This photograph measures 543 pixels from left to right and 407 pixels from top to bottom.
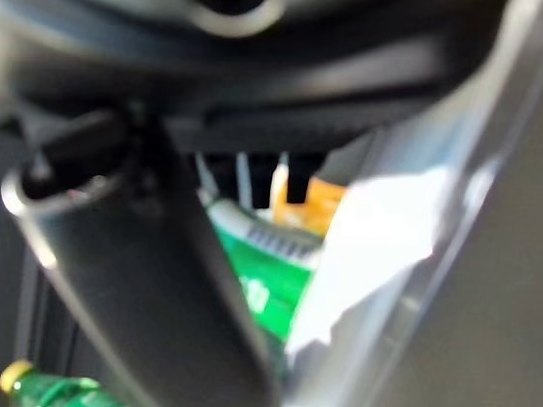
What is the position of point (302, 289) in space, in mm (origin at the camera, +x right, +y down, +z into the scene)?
(13, 36, 125)

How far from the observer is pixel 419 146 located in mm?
123

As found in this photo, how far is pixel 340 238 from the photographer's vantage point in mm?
131

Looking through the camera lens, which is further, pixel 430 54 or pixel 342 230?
pixel 342 230

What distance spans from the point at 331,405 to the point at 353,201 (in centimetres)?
9.5

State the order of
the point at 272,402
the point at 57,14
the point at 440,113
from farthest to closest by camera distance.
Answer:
the point at 440,113 → the point at 272,402 → the point at 57,14

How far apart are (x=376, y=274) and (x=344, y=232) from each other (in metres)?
0.02

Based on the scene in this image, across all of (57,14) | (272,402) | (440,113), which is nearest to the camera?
(57,14)

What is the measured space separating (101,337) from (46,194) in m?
0.03

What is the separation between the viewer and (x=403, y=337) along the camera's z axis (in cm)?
18.8

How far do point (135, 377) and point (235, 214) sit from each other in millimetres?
91

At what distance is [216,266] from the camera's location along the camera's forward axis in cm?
6.6

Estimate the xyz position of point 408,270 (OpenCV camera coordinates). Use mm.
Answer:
(56, 28, 123)

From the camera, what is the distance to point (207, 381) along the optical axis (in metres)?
0.07

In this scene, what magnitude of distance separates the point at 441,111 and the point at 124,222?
12.6 centimetres

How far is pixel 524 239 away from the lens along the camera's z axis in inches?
8.89

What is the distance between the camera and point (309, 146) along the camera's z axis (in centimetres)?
7.6

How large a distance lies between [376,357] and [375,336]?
25mm

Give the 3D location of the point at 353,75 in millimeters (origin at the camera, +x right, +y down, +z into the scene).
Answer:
(14, -23, 53)

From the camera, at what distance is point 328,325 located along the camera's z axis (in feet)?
0.42

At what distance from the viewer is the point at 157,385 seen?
0.06m

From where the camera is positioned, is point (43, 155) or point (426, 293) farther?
point (426, 293)
